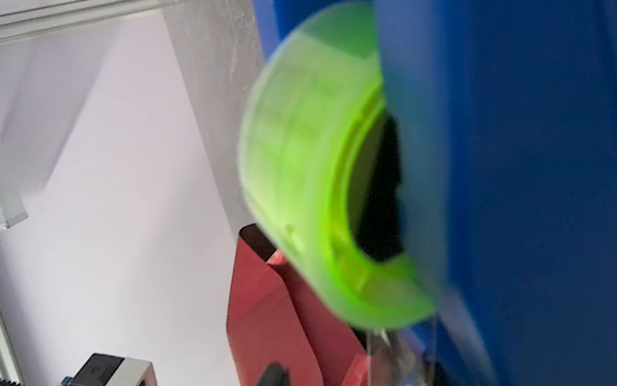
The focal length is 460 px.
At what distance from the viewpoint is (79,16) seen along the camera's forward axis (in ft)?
2.58

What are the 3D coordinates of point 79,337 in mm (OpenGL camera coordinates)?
(-375, -217, -845)

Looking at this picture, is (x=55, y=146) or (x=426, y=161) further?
(x=55, y=146)

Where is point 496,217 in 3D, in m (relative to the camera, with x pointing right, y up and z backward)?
(0.020, -0.002, -0.047)

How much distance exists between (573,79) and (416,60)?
0.63 inches

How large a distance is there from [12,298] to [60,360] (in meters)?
0.12

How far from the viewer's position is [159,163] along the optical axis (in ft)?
2.83

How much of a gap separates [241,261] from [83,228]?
570 millimetres

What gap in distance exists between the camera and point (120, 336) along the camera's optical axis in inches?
34.14

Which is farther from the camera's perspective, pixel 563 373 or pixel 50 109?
pixel 50 109

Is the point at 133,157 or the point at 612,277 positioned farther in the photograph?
the point at 133,157

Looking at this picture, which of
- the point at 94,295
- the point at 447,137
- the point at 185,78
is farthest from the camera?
the point at 94,295

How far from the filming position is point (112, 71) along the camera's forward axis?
829 millimetres

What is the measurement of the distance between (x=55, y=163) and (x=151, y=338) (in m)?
0.33

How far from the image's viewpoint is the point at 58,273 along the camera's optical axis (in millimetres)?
831

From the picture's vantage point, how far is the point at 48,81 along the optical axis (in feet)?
2.63

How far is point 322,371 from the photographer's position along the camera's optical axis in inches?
10.80

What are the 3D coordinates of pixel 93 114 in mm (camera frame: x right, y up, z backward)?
(-369, 133, -828)

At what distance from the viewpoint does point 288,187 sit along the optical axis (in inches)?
2.28

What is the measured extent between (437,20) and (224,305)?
2.976 feet

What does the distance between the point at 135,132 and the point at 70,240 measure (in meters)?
0.20

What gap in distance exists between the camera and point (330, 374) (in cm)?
26.9

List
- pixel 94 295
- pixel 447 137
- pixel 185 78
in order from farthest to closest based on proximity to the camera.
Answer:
pixel 94 295
pixel 185 78
pixel 447 137
